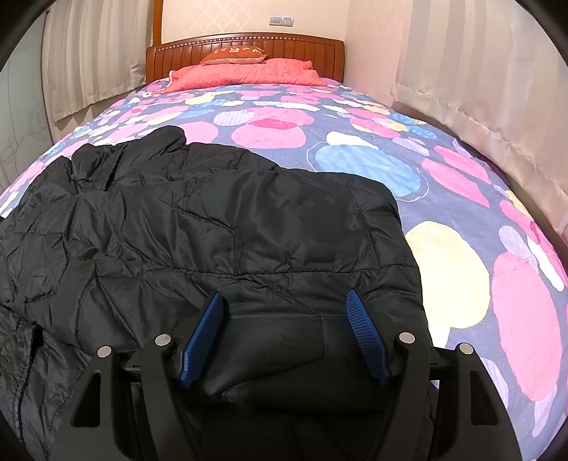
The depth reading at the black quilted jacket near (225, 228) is 13 cm.
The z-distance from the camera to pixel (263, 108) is 44 cm.
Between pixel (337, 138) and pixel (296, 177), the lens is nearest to pixel (296, 177).
